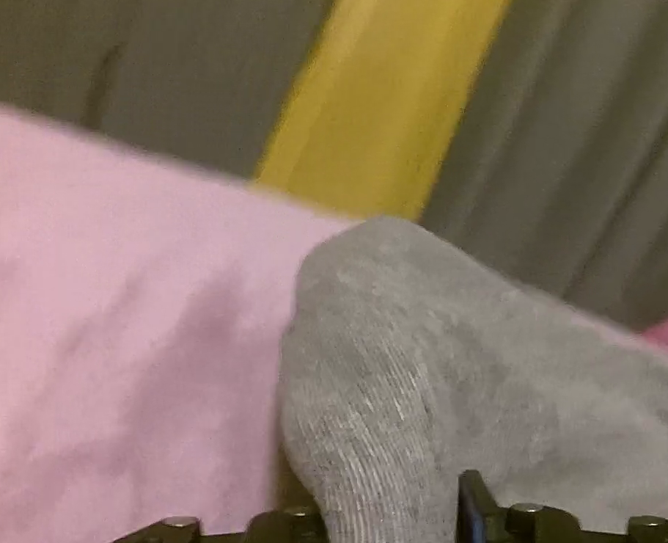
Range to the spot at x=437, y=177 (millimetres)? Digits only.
1106
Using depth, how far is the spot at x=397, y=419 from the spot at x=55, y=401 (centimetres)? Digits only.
17.2
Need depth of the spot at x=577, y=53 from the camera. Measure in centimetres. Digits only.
95.2
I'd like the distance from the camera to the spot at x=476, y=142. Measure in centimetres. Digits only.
105.9
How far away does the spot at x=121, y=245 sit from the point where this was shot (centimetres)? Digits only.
32.2
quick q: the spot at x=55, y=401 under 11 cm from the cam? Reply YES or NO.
NO
